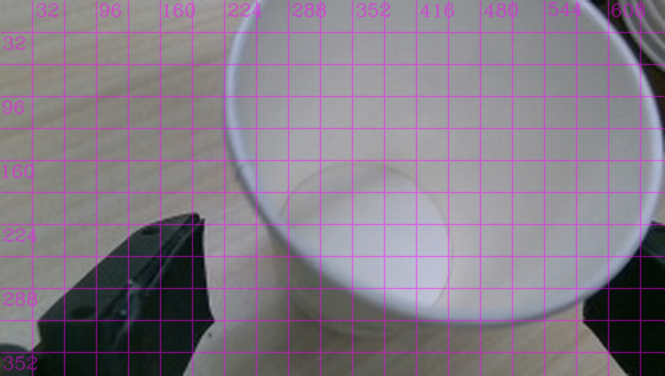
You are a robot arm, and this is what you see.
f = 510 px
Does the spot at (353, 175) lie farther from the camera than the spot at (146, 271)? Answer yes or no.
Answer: Yes.
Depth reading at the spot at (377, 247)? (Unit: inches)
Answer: 6.1 inches.
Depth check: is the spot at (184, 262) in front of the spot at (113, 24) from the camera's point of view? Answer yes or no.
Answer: Yes.
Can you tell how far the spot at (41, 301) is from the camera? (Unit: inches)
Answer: 5.4 inches.
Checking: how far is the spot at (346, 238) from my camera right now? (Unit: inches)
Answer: 6.1 inches.
